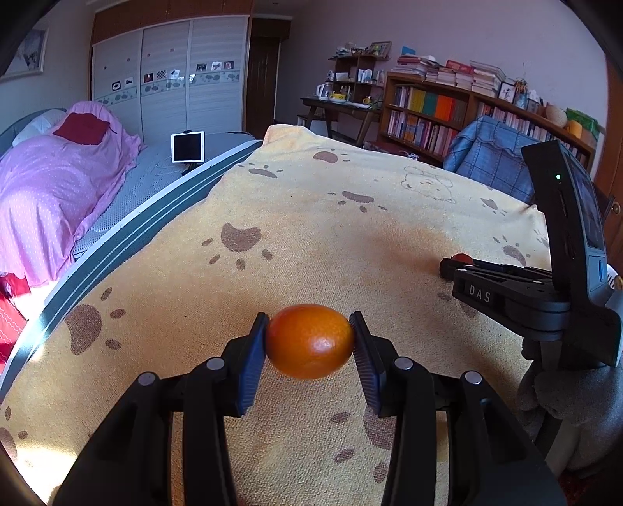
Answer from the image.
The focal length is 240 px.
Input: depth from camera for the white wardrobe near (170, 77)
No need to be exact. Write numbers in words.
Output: Two hundred nineteen centimetres
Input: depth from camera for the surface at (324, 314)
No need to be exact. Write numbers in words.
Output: Ten centimetres
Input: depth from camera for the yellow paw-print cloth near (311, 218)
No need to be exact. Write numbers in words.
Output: Twenty-six centimetres
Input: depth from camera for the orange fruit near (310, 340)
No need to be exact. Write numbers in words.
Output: Nine centimetres
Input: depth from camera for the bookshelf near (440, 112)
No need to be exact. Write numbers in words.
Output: One hundred twenty-seven centimetres
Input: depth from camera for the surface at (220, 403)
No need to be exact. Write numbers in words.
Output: Six centimetres
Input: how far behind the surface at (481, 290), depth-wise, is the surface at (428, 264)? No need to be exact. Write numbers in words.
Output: Twelve centimetres
